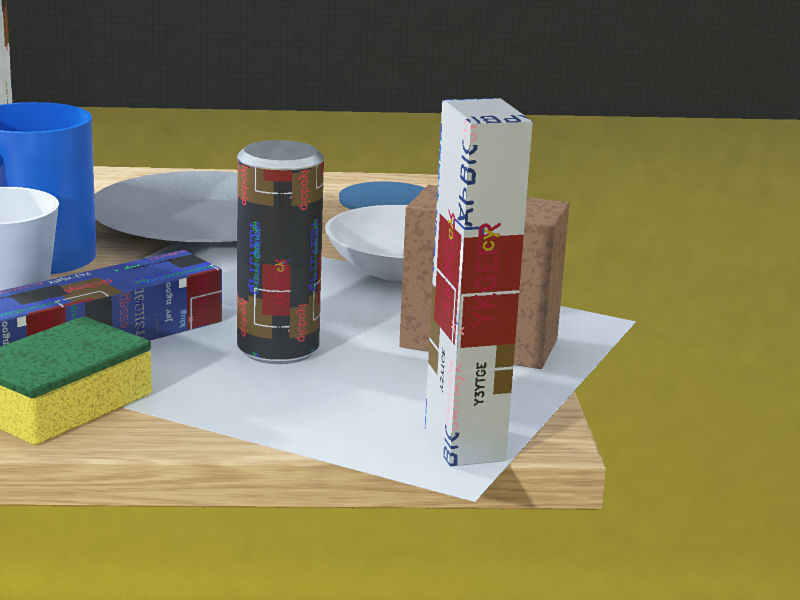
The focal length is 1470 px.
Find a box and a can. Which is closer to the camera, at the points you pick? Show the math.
Box: at (476, 278), depth ≈ 77.3 cm
Can: at (279, 250), depth ≈ 89.8 cm
Comparison: 77.3 < 89.8
Closer: box
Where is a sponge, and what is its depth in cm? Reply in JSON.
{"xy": [70, 378], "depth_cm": 82.0}
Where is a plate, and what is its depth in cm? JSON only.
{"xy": [173, 207], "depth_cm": 120.1}
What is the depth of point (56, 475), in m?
0.804
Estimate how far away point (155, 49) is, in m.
4.025
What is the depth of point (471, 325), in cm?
78.2
